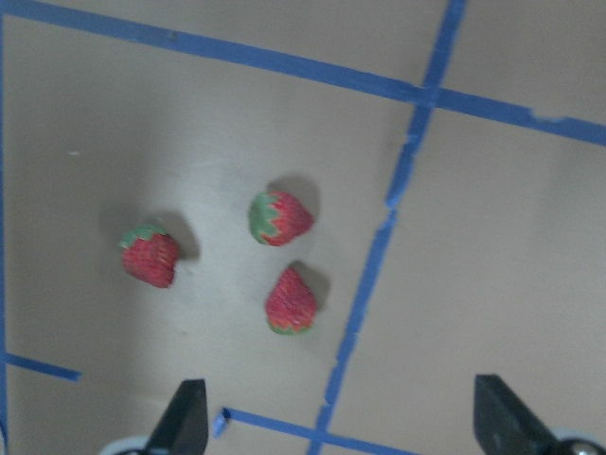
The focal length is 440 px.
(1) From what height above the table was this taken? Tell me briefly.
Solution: The lens's height over the table is 9.6 in.
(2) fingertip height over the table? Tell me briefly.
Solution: The fingertips are 4.4 in off the table.
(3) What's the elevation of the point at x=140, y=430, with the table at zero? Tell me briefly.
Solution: The point at x=140, y=430 is 0.0 in above the table.
